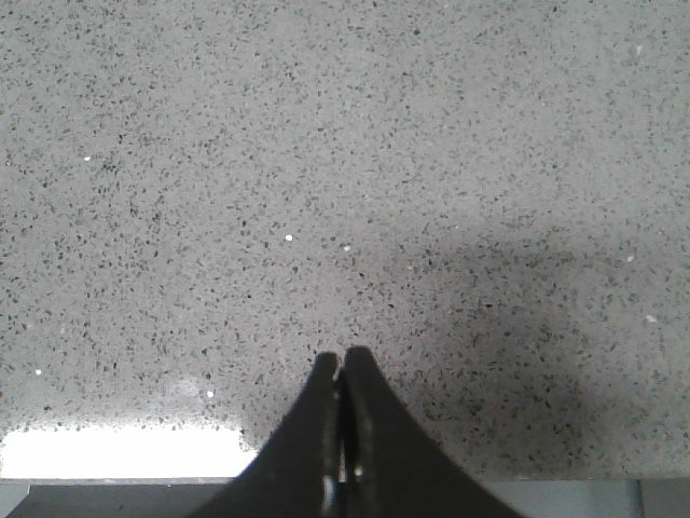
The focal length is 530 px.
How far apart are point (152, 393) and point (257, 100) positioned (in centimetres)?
14.9

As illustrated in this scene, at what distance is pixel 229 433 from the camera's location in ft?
0.769

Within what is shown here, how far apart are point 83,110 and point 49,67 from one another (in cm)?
3.1

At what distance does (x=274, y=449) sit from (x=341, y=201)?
18.9 centimetres

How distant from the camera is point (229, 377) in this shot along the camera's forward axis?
9.44 inches

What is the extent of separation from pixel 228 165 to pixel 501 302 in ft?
0.482

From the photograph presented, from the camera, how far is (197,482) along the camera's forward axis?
233mm

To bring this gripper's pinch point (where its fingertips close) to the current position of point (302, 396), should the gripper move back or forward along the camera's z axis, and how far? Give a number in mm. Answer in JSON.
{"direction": "back", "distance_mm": 24}

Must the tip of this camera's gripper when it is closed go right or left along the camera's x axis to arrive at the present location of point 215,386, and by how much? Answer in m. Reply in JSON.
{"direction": "left", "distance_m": 0.060}

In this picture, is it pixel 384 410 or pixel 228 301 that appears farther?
pixel 228 301

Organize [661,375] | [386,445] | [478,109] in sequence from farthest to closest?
[478,109] → [661,375] → [386,445]

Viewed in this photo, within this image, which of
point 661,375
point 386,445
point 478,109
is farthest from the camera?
point 478,109

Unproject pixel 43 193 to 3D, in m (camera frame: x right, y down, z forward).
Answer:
(-0.144, -0.026, 0.259)

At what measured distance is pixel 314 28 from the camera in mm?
279

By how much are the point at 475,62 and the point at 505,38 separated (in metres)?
0.021

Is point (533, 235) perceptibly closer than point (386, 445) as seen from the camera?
No

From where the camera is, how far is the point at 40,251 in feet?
0.829

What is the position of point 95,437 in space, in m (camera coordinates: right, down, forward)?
(-0.108, 0.084, 0.234)

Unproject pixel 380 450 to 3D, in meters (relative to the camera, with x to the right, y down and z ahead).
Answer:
(0.005, 0.029, 0.076)

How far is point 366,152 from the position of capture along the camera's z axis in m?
0.264

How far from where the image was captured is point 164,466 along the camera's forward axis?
0.232 metres

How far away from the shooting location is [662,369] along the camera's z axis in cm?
24.0

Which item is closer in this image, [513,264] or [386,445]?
[386,445]

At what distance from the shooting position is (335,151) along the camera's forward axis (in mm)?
264

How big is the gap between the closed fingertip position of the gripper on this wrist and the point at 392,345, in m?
0.128

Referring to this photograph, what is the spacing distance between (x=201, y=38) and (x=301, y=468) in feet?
0.845

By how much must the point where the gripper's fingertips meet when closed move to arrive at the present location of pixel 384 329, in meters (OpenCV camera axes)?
(0.017, 0.006, 0.128)
